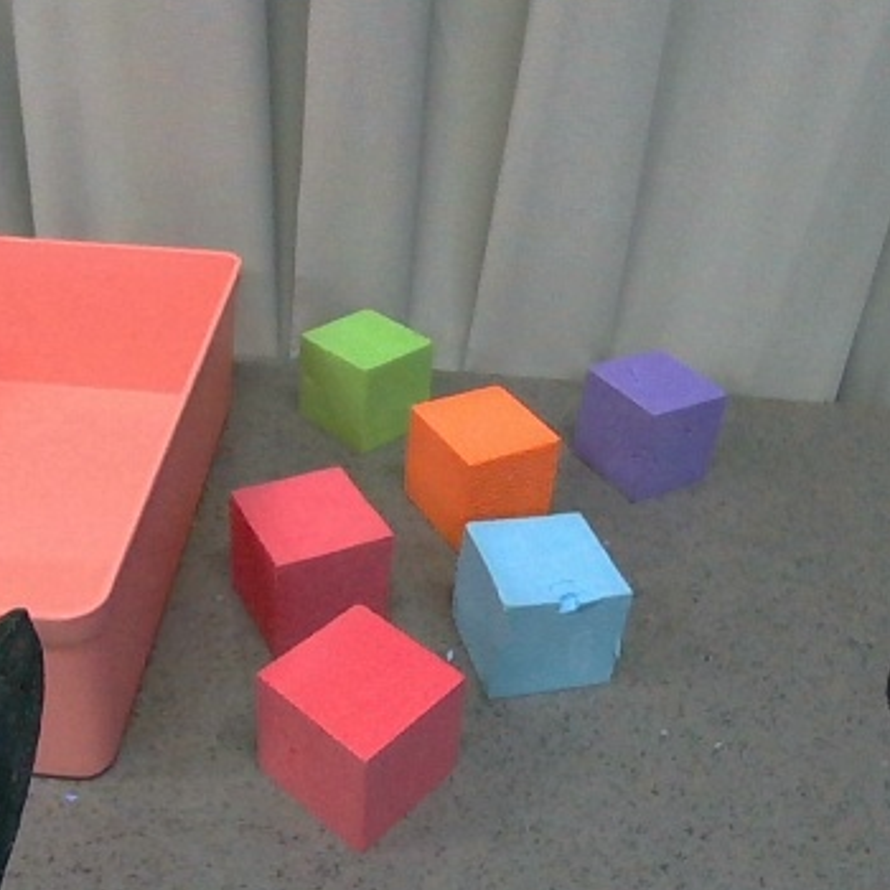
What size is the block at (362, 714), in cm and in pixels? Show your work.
Actual size ≈ 7.9 cm
Endpoints: (287, 790), (426, 651)
Size in the image = sqrt((426 - 287)^2 + (790 - 651)^2) = 197 px
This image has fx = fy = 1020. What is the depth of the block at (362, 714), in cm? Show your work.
Depth = focal length * actual size / size in the image = 1020 * 7.9 / 197 = 40.9 cm
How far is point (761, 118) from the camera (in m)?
0.61
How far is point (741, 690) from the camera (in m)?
0.48
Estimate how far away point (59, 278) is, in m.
0.63
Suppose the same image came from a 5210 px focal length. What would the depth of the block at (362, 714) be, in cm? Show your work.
Depth = focal length * actual size / size in the image = 5210 * 7.9 / 197 = 208.9 cm
